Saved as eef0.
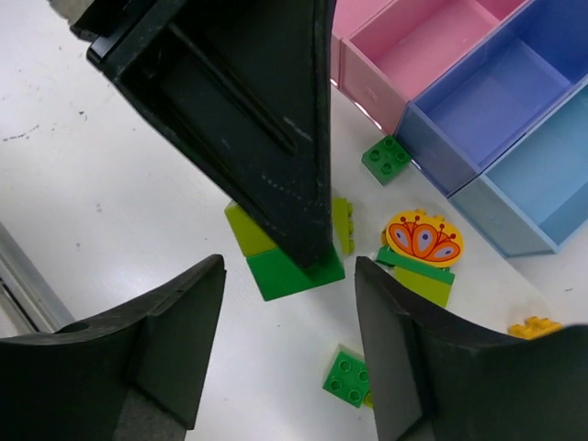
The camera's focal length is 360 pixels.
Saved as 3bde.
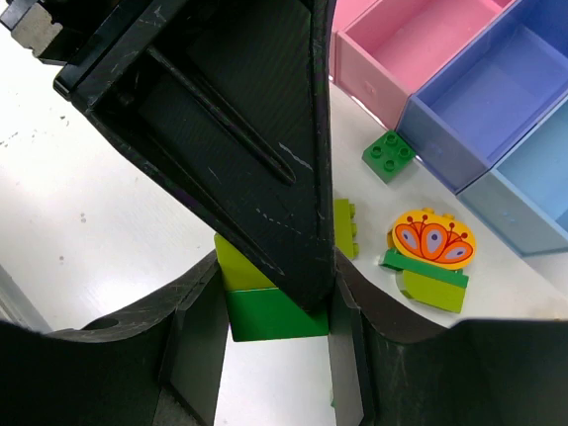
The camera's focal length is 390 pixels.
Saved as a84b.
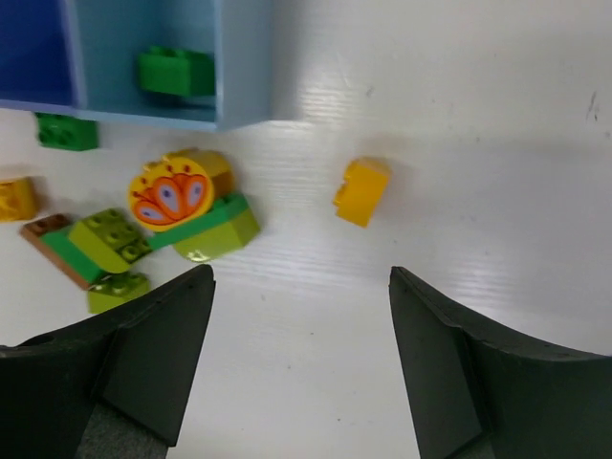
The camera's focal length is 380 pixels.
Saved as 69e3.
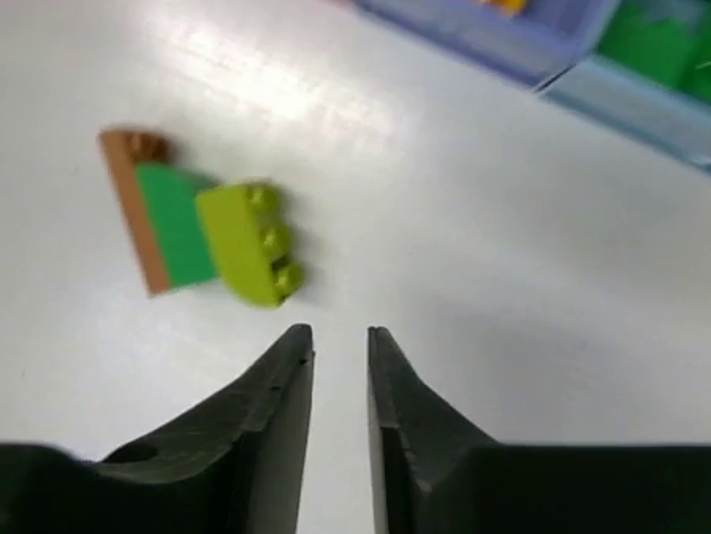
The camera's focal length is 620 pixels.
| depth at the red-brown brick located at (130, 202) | 0.230 metres |
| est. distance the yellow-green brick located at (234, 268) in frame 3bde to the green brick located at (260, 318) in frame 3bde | 0.018 metres |
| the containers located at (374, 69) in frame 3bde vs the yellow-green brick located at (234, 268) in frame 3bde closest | the yellow-green brick |
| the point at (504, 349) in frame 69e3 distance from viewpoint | 0.249 metres |
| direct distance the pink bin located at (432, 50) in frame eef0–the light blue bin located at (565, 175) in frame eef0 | 0.172 metres |
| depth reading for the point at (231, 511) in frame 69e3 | 0.062 metres |
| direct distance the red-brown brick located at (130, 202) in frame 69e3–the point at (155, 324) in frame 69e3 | 0.063 metres |
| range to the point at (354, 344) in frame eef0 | 0.314 metres |
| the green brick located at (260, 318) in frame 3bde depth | 0.124 metres |
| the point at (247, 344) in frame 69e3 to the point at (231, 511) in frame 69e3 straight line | 0.205 metres |
